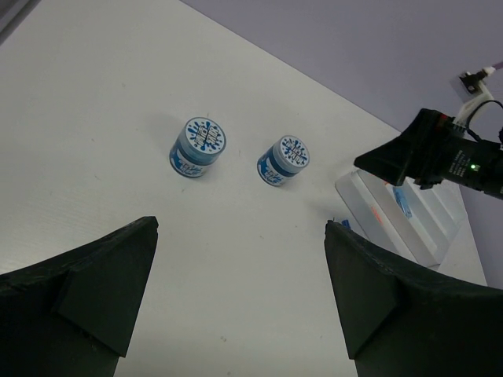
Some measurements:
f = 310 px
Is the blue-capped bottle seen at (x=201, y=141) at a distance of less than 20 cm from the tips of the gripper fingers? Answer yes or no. No.
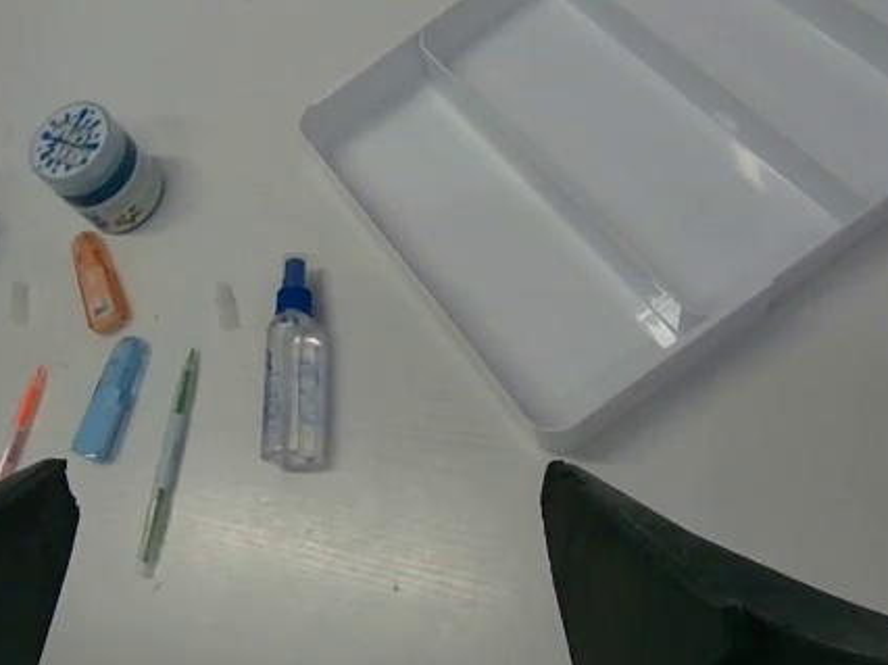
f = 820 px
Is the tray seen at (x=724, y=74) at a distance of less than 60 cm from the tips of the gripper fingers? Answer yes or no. Yes.
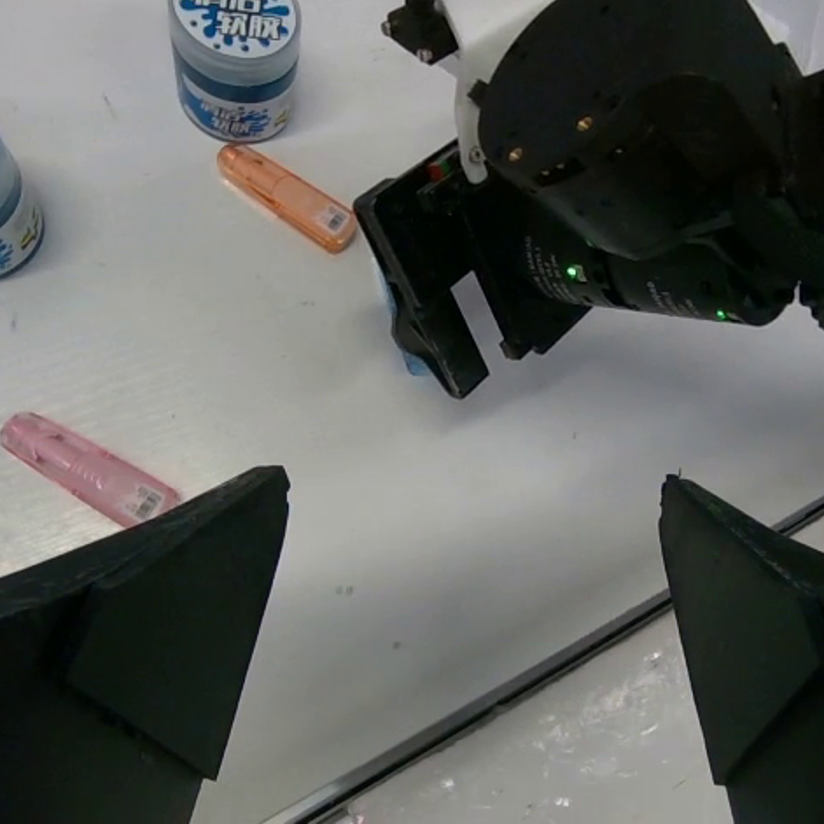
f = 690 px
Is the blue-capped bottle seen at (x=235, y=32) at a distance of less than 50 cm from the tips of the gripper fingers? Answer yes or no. Yes.
